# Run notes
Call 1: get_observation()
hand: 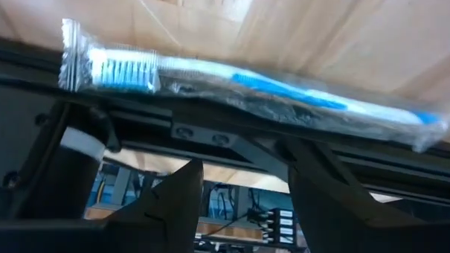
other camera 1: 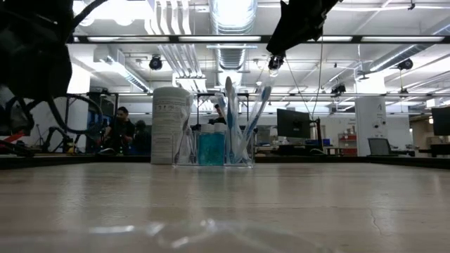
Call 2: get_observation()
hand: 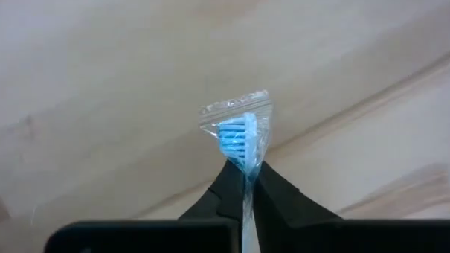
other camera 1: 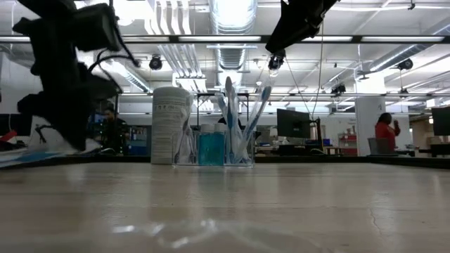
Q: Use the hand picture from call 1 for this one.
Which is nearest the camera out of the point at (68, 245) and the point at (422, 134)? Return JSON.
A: {"answer": "point at (68, 245)"}
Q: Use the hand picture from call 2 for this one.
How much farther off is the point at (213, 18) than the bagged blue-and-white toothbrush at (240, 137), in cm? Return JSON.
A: {"answer_cm": 2.8}
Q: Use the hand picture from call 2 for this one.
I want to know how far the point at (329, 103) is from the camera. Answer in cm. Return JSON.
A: {"answer_cm": 14.0}
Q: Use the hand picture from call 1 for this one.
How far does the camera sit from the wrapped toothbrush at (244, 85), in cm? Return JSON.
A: {"answer_cm": 11.6}
